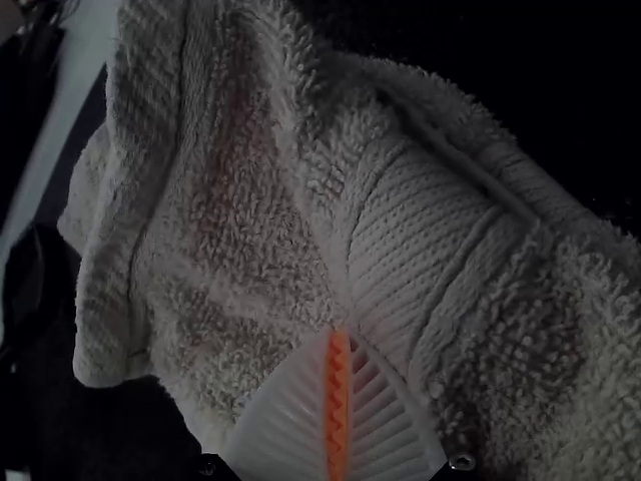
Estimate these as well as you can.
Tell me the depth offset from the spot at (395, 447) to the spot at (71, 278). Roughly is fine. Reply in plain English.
18cm, approximately.
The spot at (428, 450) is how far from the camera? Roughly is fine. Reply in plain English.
10cm from the camera.
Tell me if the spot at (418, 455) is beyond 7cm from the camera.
Yep
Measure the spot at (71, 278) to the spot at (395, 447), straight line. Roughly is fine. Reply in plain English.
Best guess: 24cm.
